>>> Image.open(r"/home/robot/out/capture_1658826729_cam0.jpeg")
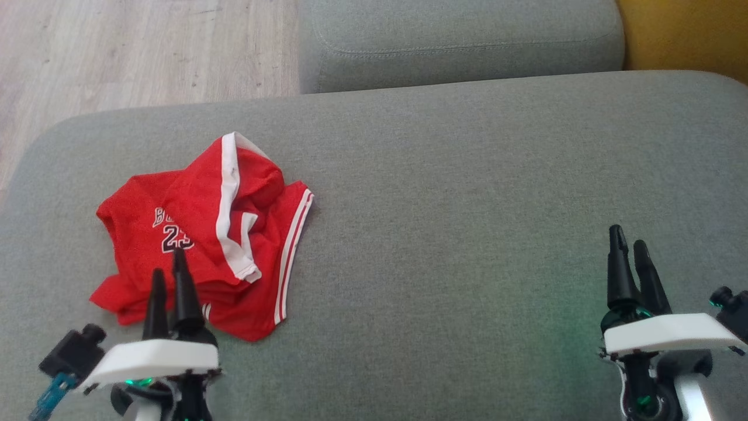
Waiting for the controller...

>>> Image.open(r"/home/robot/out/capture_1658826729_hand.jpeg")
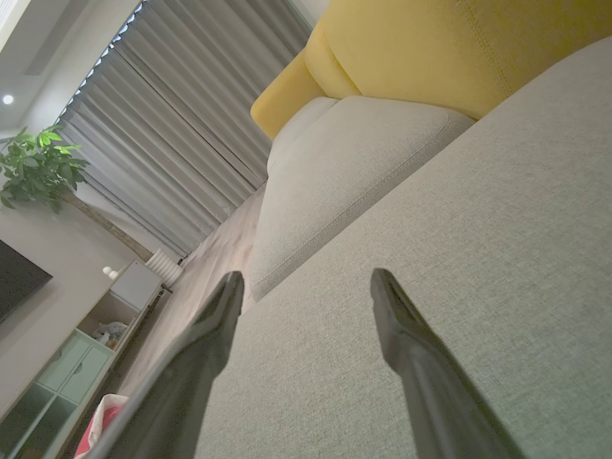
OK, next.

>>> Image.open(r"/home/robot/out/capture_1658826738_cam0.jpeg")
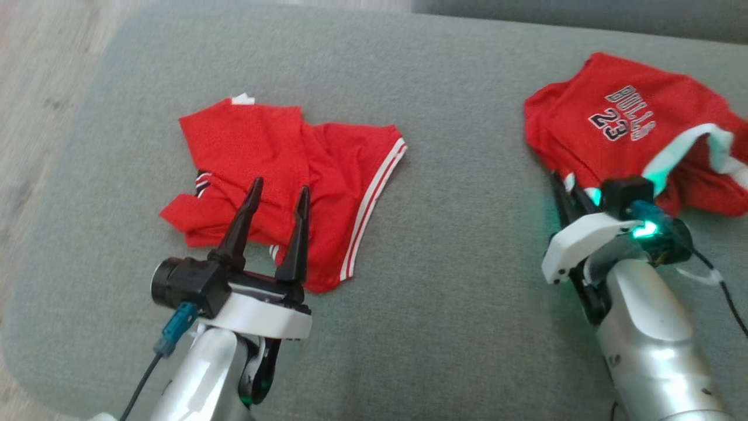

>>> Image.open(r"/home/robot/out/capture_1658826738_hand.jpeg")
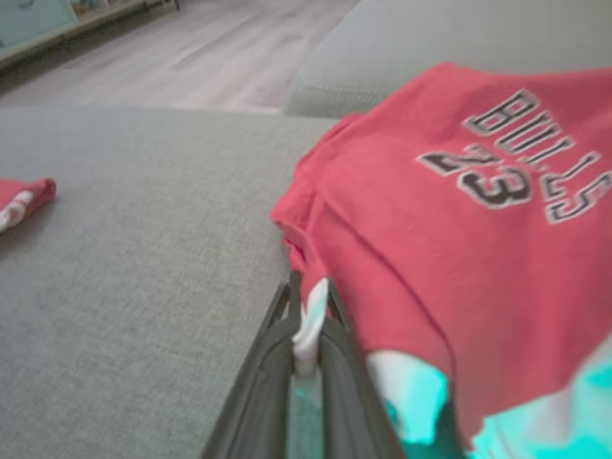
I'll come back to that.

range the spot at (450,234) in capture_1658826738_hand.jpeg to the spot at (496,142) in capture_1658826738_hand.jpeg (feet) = 0.2
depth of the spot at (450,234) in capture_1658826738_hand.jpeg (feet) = 0.3
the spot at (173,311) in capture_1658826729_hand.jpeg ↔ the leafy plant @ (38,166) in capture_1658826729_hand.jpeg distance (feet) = 5.9
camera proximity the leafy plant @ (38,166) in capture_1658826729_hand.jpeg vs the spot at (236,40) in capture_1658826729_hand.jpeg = leafy plant @ (38,166) in capture_1658826729_hand.jpeg
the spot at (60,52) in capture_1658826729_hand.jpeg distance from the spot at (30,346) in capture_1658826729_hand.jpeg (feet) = 9.3
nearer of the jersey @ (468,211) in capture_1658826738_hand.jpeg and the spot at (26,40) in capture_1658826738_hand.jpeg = jersey @ (468,211) in capture_1658826738_hand.jpeg
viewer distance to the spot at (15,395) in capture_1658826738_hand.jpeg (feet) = 0.3
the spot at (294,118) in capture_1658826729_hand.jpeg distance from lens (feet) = 7.7
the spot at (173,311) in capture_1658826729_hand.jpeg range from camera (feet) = 8.2
